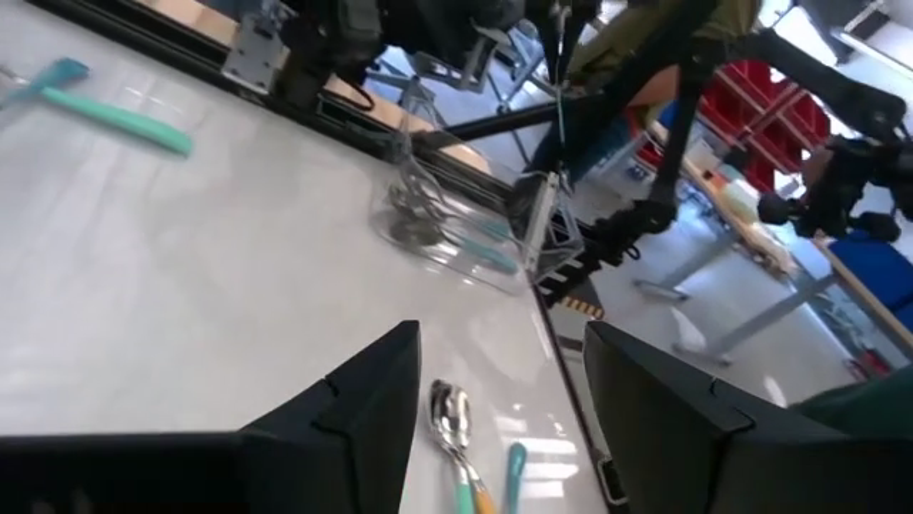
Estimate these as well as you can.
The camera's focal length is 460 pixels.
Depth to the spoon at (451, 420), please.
~0.408 metres
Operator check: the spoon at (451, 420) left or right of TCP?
Left
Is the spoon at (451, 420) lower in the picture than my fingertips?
Yes
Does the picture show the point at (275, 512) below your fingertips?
Yes
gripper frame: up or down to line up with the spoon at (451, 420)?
Down
